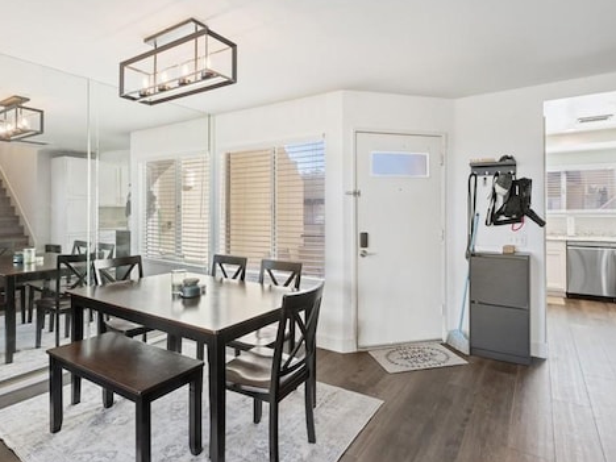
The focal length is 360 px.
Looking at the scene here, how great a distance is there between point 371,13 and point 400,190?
1.82m

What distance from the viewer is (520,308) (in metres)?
3.18

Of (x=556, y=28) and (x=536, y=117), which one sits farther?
(x=536, y=117)

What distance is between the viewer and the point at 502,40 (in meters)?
2.53

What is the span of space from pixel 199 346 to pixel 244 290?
0.59 meters

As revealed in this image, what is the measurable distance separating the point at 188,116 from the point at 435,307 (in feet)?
12.1

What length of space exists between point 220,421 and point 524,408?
2084 millimetres

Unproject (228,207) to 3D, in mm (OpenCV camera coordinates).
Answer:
(-959, -284, 4522)

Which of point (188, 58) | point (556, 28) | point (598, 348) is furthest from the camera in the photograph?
point (598, 348)

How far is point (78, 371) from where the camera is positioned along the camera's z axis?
2027 millimetres

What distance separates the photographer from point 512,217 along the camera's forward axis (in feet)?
11.4

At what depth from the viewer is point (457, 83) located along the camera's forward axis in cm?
337

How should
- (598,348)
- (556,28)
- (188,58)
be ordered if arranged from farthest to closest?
1. (598,348)
2. (188,58)
3. (556,28)

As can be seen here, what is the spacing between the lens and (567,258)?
5.56 m

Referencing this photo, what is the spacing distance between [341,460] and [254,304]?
3.29 ft

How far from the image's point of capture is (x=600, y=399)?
253cm

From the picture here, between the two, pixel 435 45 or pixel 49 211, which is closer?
pixel 435 45

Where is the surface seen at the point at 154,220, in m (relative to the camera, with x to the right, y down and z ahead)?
(-1.90, -0.13, 4.67)

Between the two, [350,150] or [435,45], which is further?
[350,150]

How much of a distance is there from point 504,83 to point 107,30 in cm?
328

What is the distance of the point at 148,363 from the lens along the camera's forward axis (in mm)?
2025

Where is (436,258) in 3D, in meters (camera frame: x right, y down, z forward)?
(1.37, 0.30, 3.79)

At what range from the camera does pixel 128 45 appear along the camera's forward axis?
2.79m
